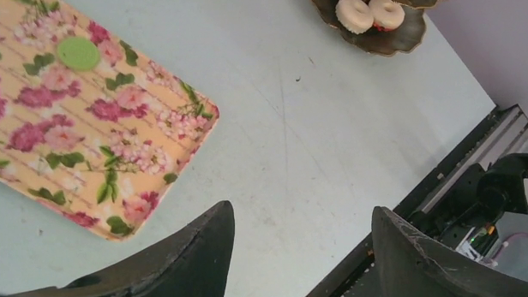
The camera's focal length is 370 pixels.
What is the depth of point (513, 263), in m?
0.634
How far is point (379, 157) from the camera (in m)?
0.598
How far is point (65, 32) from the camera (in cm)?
45.5
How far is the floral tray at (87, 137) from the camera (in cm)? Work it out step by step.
True span ~ 21.9 cm
Edge pixels: (6, 183), (105, 30)
Span in the image = sqrt((105 - 6)**2 + (183 - 30)**2) = 182 px
Depth = focal length * true span / span in the image = 370 * 21.9 / 182 = 44.5 cm
